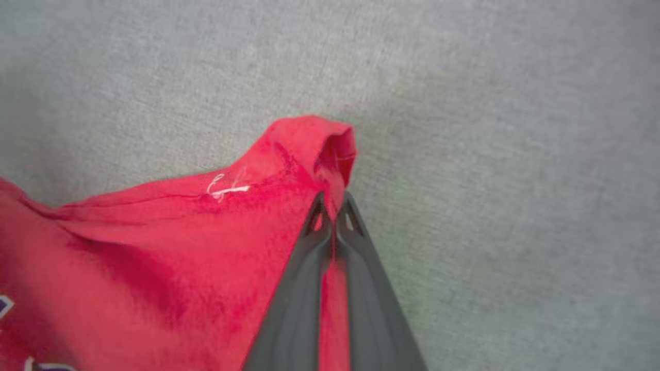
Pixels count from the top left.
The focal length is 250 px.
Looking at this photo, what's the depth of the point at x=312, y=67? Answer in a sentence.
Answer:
The estimated depth of the point at x=312, y=67 from the camera is 0.133 m.
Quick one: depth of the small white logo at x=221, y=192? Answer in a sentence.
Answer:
The camera is separated from the small white logo at x=221, y=192 by 0.138 m.
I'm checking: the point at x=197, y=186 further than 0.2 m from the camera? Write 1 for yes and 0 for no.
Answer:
0
